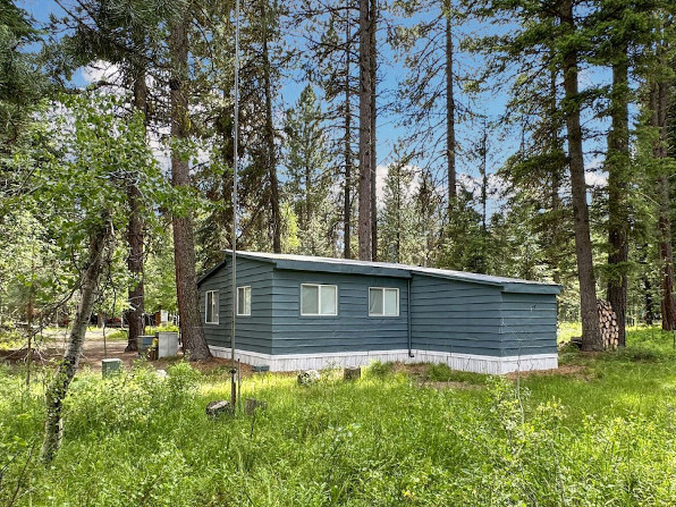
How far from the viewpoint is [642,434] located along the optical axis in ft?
12.8

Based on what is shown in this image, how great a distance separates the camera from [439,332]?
11.6 meters

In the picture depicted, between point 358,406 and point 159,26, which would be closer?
point 159,26

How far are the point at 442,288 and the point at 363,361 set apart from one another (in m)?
2.87

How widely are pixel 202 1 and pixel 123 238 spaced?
6.51 metres

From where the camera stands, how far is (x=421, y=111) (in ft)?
54.3

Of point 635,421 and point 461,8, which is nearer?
point 635,421

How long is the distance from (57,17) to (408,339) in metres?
11.1

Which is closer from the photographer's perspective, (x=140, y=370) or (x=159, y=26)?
(x=159, y=26)

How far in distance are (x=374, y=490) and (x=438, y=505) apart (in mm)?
425

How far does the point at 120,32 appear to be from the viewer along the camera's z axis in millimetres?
2655

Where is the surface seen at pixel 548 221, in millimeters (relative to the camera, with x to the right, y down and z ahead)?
(5970, -897, 12181)

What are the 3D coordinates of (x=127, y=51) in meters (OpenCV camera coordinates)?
(-1.32, -1.27, 2.73)

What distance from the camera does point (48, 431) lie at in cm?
336

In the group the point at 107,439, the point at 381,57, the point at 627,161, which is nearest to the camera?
the point at 107,439

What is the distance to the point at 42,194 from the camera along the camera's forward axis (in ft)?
10.9

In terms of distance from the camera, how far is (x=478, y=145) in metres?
17.3

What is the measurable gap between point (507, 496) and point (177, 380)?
4702 millimetres

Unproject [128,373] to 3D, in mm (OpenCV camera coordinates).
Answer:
(-2669, 1538, 5564)

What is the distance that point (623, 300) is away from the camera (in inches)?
482

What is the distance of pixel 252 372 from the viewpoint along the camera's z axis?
10.2 meters

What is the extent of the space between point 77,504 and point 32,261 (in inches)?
229

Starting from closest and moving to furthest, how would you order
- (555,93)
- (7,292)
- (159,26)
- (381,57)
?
(159,26), (7,292), (555,93), (381,57)
